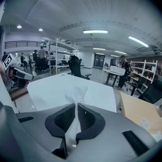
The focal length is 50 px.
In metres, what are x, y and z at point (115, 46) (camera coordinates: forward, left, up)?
(3.425, -3.337, 3.190)

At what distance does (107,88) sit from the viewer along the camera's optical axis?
0.493 metres

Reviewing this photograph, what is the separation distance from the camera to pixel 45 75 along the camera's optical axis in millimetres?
2266

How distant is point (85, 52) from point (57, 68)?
16.421 ft

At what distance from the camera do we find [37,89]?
313mm

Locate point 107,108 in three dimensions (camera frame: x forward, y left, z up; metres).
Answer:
(0.261, -0.169, -0.171)

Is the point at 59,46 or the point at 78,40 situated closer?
the point at 59,46

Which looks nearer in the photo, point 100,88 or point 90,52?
point 100,88

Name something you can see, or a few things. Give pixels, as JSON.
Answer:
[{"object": "crumpled white tissue", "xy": [75, 93]}]

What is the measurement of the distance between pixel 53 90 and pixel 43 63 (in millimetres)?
3265

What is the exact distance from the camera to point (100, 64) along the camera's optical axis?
5951mm

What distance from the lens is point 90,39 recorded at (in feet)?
10.585

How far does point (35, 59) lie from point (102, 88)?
12.726 ft

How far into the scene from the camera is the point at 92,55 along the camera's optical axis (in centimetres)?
560.1

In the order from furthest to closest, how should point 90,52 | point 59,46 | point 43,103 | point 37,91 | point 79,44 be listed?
point 90,52, point 79,44, point 59,46, point 37,91, point 43,103

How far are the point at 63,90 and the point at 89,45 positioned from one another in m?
6.215

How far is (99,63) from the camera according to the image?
598.9 cm

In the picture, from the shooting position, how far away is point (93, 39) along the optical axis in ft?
10.333
